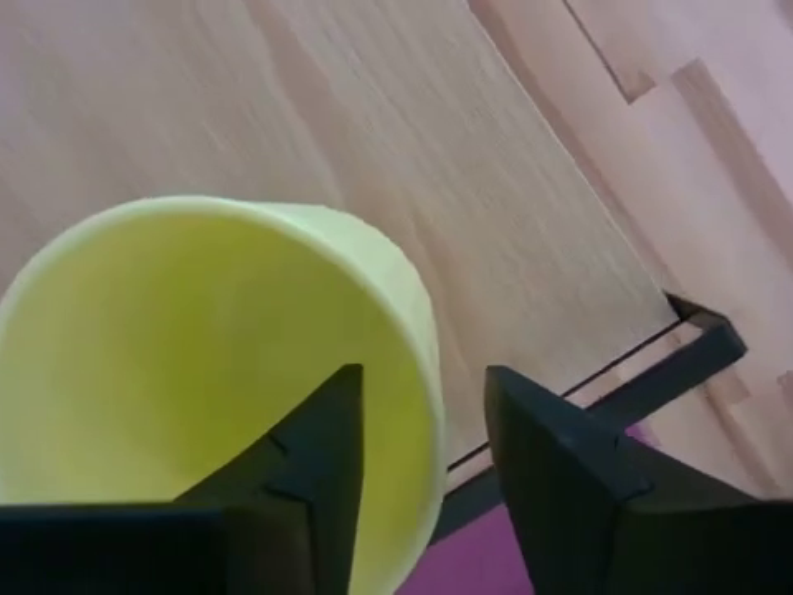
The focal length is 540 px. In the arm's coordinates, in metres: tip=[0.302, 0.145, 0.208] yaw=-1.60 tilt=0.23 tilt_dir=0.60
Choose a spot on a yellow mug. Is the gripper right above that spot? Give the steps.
Yellow mug: pixel (207, 372)
Going straight down, the gripper lands at: (452, 316)
Offset right in the picture ≈ -0.062 m
Offset up in the picture ≈ -0.006 m
Picture right, in the arm's axes = (cos(yaw), sin(yaw)) = (cos(-1.60), sin(-1.60)) = (-0.029, -1.000)
Picture up, in the arm's axes = (-sin(yaw), cos(yaw)) = (1.000, -0.029)
Move = offset right * picture right + offset up * picture up = -0.062 * (-0.029, -1.000) + (-0.006) * (1.000, -0.029) = (-0.004, 0.062) m
Goal = tip + move = (0.302, 0.145) + (-0.004, 0.062) = (0.298, 0.207) m
Distance to move = sqrt((-0.004)^2 + 0.062^2) = 0.062 m
Lined up (within 0.02 m)? 0.062 >= 0.02, so no
